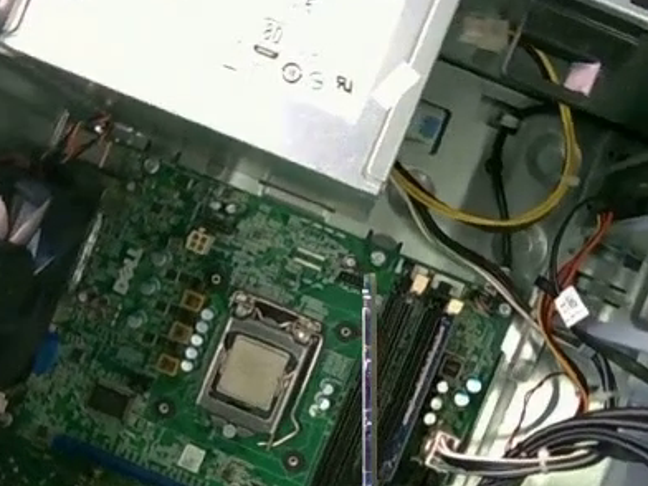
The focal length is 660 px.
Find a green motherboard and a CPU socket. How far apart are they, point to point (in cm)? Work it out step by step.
Green motherboard: pixel (172, 432), depth ≈ 35.2 cm
CPU socket: pixel (266, 352), depth ≈ 34.5 cm
Difference across the image ≈ 6.8 cm
Depth difference = 35.2 - 34.5 = 0.7 cm
Straight-line distance = √(difference across the image² + depth difference²) = √(6.8² + 0.7²) = 6.8 cm
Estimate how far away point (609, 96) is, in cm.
29.7
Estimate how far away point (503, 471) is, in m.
0.289
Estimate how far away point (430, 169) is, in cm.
35.9
